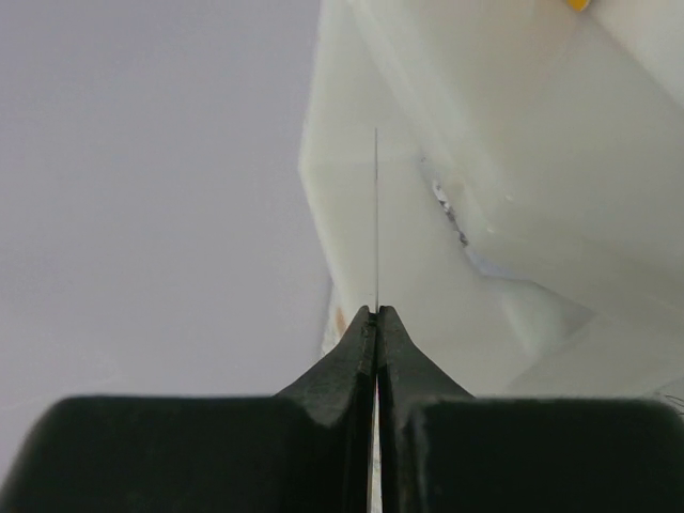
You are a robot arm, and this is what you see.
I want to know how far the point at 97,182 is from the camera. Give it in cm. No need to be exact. ~35 centimeters
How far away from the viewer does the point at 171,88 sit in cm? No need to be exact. ~32 centimeters
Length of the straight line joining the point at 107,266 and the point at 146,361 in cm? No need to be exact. ~16 centimeters
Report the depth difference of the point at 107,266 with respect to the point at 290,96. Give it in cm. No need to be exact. ~6 centimeters
